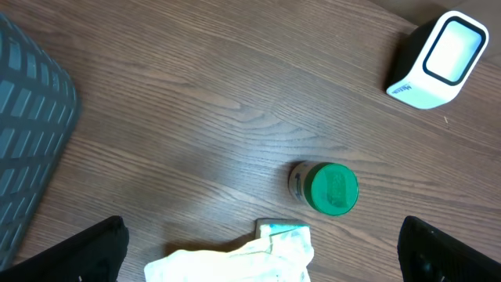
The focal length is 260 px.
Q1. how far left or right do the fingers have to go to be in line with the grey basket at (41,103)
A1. 19.0 centimeters to the left

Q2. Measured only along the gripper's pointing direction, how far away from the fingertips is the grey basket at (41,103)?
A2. 14.8 centimeters

